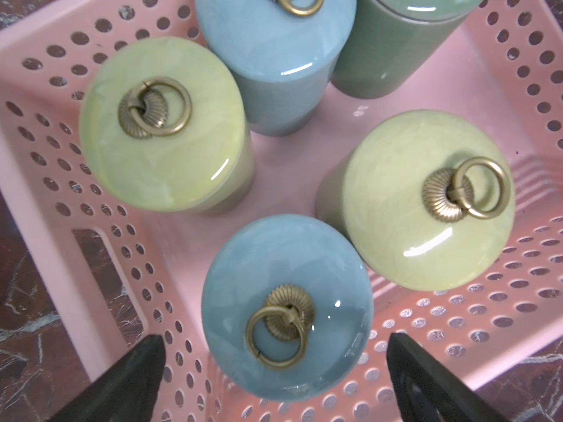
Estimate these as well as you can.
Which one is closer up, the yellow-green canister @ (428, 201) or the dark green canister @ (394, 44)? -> yellow-green canister
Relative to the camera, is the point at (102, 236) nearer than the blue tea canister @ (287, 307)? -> No
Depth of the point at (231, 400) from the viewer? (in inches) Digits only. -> 7.1
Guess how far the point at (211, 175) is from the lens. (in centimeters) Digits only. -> 10.7
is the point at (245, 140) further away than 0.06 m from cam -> Yes
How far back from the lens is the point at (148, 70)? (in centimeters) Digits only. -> 10.1
